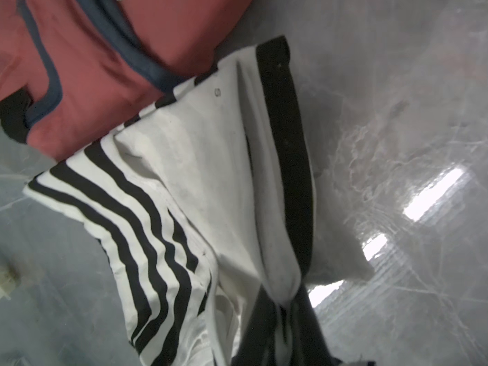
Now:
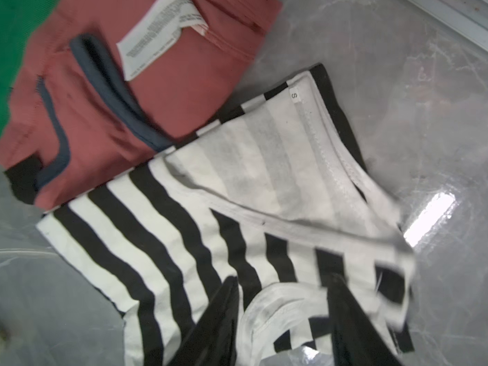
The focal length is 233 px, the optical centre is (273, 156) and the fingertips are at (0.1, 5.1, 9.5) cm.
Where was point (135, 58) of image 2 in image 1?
out of view
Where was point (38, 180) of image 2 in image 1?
[28, 117]
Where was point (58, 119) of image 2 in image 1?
[45, 47]
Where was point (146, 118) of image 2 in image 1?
[141, 46]
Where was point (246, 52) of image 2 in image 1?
out of view
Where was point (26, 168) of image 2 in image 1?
[15, 103]
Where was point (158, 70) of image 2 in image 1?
out of view
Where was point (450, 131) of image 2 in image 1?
out of view
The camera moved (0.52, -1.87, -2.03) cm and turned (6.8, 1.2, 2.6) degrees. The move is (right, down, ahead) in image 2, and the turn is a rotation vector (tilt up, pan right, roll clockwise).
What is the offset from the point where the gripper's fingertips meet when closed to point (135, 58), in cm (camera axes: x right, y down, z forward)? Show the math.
In image 1: out of view, so can't triangulate
Estimated depth ≈ 18.1 cm
Right of the camera ≈ -10.8 cm
Down from the camera ≈ -7.2 cm
From the fingertips = (right, down, depth) − fingertips = (-10.8, -7.2, 18.1) − (0.1, 5.1, 9.5) = (-10.9, -12.3, 8.6) cm
Between the fingers? no
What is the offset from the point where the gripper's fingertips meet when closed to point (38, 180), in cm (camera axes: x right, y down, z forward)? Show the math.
In image 1: (28, 117)
Lens distortion: small, but non-square pixels can throw off triangulation
Estimated depth ≈ 21.2 cm
Right of the camera ≈ -21.6 cm
Down from the camera ≈ 2.1 cm
From the fingertips = (right, down, depth) − fingertips = (-21.6, 2.1, 21.2) − (0.1, 5.1, 9.5) = (-21.7, -3.0, 11.7) cm
Between the fingers? no
